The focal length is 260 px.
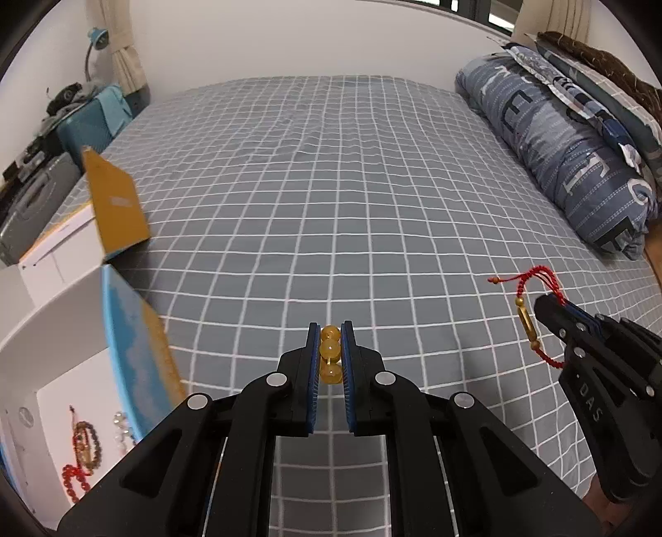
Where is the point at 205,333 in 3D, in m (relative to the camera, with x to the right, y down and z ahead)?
(-0.141, 0.070, 0.259)

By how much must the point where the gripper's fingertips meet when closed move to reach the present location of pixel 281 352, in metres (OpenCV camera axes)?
(-0.050, 0.050, 0.120)

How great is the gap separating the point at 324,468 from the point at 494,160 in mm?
786

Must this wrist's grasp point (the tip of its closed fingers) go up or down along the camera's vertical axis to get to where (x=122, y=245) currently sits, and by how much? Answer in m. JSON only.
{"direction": "up", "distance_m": 0.064}

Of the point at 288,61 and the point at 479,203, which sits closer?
the point at 479,203

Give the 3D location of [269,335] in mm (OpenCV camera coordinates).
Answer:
(-64, 69, 263)

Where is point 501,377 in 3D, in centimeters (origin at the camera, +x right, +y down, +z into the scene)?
(20.3, 12.6, 23.0)

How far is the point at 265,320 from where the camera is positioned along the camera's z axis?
273mm

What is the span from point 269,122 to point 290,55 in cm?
43.9

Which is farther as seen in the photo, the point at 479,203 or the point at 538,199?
the point at 538,199

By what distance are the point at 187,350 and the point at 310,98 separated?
0.821 m

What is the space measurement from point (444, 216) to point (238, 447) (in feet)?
1.432

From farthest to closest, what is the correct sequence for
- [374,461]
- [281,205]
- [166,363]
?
[281,205] > [166,363] > [374,461]

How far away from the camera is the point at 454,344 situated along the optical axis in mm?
258

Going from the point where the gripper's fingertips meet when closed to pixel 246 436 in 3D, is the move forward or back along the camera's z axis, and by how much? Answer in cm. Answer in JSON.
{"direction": "back", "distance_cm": 7.9}

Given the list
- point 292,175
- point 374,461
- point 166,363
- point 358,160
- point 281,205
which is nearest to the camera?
point 374,461

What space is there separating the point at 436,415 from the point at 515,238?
450 millimetres

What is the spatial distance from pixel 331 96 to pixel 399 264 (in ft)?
2.321

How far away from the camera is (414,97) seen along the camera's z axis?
72.2 cm

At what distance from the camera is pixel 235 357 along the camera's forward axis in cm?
24.5

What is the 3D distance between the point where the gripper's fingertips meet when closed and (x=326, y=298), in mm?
163

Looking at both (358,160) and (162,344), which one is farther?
(358,160)

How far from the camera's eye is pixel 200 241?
347 millimetres

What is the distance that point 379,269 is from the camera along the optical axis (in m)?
0.322

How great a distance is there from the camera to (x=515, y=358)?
0.795ft

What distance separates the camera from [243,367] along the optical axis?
23.9cm

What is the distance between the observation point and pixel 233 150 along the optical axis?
1.741 ft
